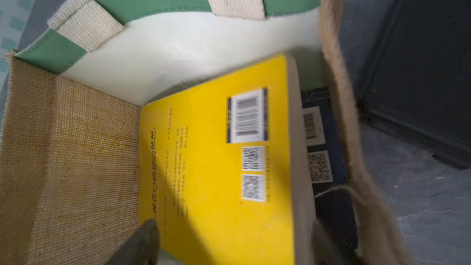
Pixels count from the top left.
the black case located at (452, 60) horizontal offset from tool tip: Right 21.6 centimeters.
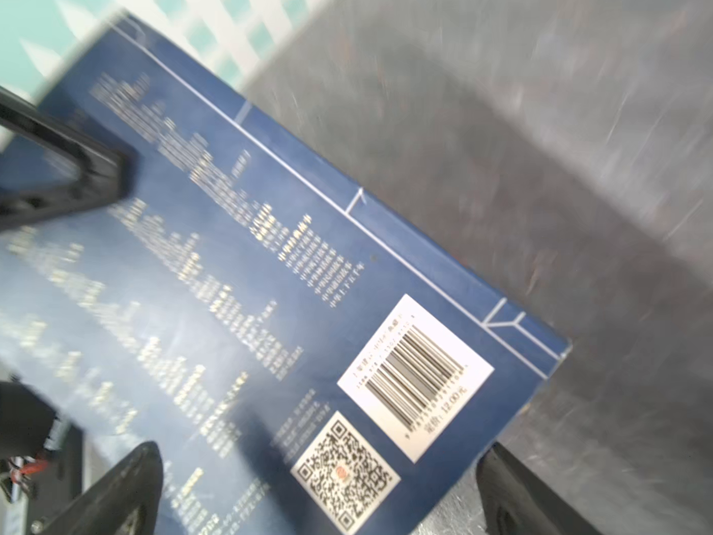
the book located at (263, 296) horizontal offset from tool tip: Left 1.9 centimeters.
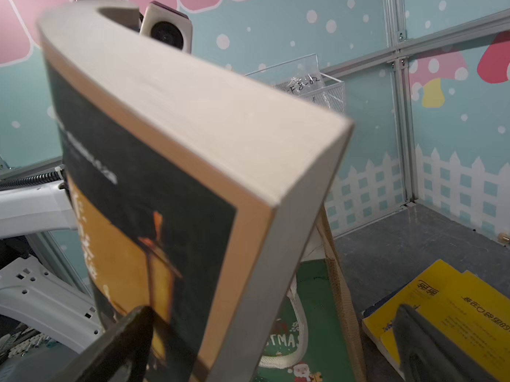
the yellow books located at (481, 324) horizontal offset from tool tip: Right 30.8 centimeters.
